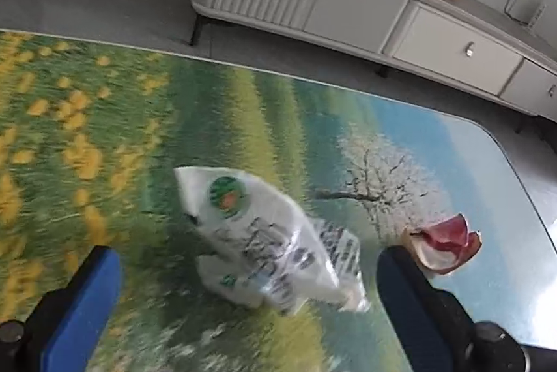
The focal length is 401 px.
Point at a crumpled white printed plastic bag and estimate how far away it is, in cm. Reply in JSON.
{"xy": [274, 243], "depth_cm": 16.6}
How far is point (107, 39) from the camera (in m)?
1.13
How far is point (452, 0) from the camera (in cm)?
121.1
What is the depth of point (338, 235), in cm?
19.2
